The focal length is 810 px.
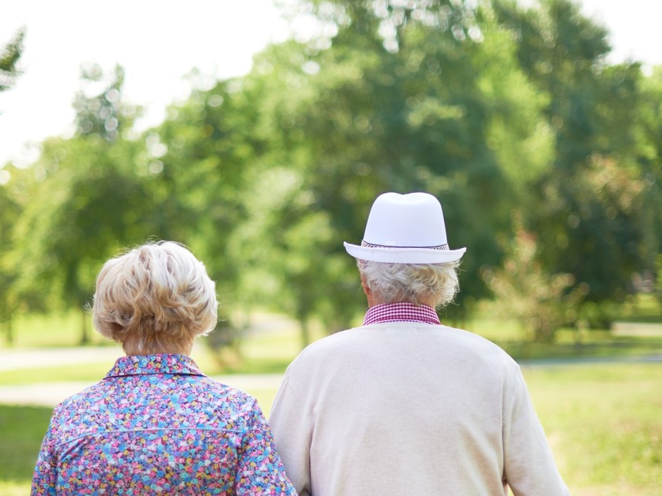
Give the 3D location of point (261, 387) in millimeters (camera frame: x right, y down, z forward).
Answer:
(-1335, 2658, 15476)

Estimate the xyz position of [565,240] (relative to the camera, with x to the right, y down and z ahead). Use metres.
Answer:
(4.52, -0.15, 16.02)

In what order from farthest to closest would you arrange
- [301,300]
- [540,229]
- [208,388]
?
[301,300] > [540,229] > [208,388]

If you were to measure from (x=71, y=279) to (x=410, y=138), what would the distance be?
358 inches

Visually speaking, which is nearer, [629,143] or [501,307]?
[629,143]

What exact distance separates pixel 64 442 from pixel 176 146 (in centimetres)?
2143

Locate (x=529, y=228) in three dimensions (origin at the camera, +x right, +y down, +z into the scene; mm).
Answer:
(4207, -414, 17515)

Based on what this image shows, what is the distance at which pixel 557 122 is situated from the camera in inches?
635

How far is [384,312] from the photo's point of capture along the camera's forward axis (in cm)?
210

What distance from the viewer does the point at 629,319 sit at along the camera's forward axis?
13559mm

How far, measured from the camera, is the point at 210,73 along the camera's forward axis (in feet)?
74.7

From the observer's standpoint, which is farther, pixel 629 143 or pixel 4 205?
pixel 4 205

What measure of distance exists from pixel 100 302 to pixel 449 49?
1821cm

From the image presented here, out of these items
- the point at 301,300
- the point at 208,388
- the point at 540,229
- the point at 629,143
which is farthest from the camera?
the point at 301,300

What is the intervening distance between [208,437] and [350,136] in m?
17.9

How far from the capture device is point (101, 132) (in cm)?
2229

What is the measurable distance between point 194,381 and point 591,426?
8.55 meters

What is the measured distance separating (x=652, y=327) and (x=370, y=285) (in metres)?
11.9

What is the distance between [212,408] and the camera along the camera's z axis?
6.20 ft

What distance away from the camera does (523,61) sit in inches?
679

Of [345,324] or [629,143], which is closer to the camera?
[629,143]

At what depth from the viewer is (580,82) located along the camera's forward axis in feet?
49.9

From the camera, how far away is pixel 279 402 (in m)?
2.13
